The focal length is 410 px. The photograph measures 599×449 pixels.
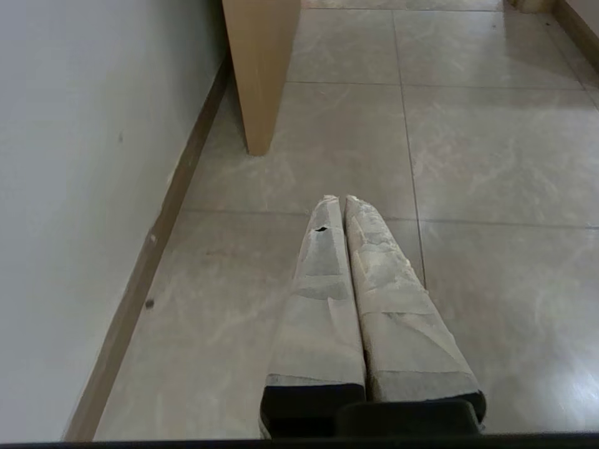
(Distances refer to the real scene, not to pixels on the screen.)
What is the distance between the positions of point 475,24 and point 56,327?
5.906 feet

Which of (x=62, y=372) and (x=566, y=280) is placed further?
(x=566, y=280)

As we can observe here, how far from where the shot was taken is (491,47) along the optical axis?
5.039ft

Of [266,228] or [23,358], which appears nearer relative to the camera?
[23,358]

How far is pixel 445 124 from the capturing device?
1232 mm

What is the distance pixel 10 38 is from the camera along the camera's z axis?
501mm

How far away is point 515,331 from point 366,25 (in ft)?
4.470

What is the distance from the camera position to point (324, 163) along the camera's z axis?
113.1 cm

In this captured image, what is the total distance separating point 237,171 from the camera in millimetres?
1123

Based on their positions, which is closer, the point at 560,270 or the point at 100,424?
the point at 100,424

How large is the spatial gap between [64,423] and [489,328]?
0.761 m

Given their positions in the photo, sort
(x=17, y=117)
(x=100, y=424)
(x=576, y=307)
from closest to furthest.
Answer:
(x=17, y=117) < (x=100, y=424) < (x=576, y=307)

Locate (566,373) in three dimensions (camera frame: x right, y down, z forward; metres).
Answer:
(0.492, 0.276, 0.735)

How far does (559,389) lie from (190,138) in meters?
1.008

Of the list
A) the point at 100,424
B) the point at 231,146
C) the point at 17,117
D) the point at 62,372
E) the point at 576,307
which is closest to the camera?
the point at 17,117

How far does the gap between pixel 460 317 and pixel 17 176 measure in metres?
0.783

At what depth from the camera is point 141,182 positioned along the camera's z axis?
85.2cm

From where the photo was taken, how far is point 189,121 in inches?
44.15

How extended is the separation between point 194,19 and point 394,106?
25.28 inches

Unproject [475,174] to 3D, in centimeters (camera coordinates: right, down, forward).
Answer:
(47.1, -13.2, 108.5)

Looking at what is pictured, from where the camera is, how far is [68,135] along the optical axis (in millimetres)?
613

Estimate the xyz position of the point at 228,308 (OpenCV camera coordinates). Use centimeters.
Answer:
(-14.9, 17.6, 84.7)

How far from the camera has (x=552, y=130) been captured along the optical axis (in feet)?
3.932
